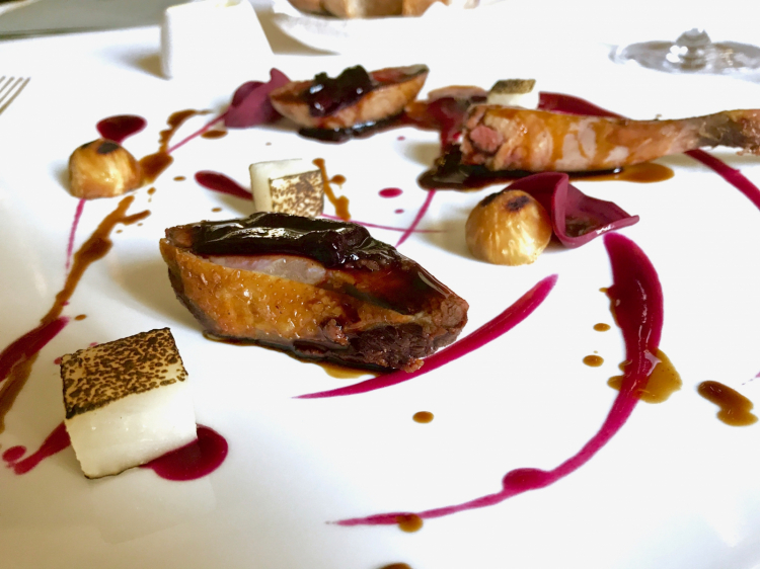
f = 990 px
- the roasted pigeon breast slice at column 312, row 289 real-world length: 2.7 inches
- the roasted pigeon breast slice at column 312, row 289 depth (from camera): 8.8 inches
- range the roasted pigeon breast slice at column 312, row 289 to the small celeriac cube at column 127, row 402: 2.0 inches
